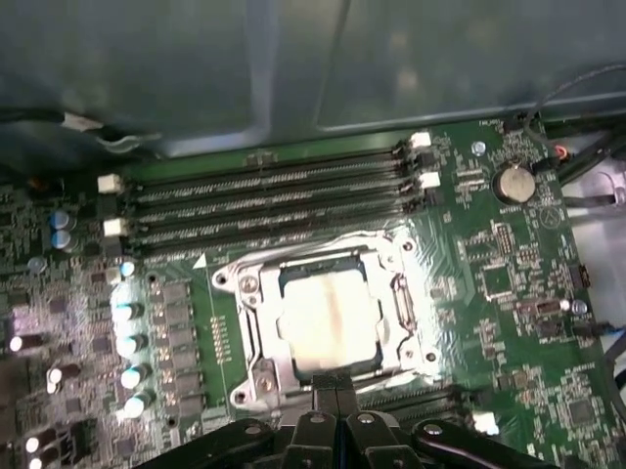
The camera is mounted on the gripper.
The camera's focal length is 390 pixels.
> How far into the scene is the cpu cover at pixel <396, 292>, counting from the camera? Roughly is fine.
Looks like 19 cm.
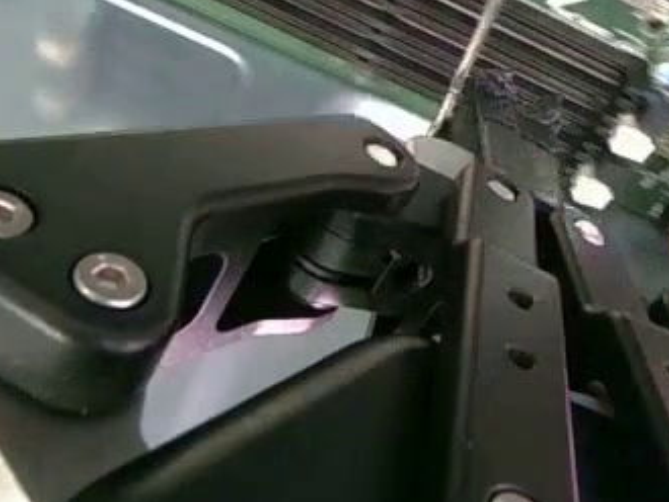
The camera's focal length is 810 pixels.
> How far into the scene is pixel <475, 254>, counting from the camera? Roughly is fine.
Looks like 10 cm.
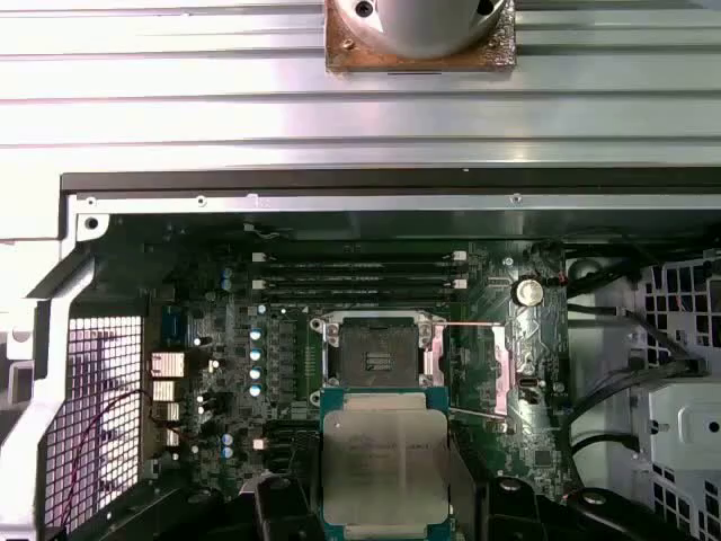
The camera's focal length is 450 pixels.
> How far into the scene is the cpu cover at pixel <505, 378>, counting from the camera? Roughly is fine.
Looks like 33 cm.
